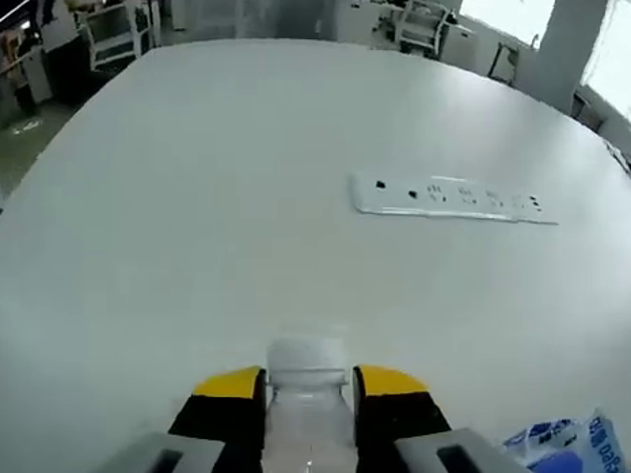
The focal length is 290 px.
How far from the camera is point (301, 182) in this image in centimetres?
26.2

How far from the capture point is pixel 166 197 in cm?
23.6

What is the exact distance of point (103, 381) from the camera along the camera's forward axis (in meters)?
0.134

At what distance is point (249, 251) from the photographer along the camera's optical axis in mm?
211

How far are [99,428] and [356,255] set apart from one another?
0.228 metres

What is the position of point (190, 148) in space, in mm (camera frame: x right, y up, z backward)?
(-136, 97, -284)

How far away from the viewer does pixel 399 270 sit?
0.214 metres

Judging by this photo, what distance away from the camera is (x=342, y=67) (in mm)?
485

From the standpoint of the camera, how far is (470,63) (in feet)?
7.943

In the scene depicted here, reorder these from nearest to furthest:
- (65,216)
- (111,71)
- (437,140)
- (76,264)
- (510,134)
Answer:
(76,264) < (65,216) < (437,140) < (510,134) < (111,71)

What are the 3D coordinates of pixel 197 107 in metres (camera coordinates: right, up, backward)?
(-0.160, 0.177, -0.341)

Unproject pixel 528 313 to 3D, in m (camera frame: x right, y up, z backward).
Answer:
(0.191, -0.068, -0.197)

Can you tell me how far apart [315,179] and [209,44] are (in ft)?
1.899

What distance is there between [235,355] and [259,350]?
0.016 m

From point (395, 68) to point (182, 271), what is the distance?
582 millimetres

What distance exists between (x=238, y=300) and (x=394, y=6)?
322.6 cm

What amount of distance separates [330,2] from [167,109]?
618mm

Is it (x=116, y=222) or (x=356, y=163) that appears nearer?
(x=116, y=222)

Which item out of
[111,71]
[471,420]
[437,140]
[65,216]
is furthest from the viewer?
[111,71]

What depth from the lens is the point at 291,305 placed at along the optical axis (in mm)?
188

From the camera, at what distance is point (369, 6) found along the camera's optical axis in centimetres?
211.1

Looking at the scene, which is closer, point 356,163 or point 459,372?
point 459,372
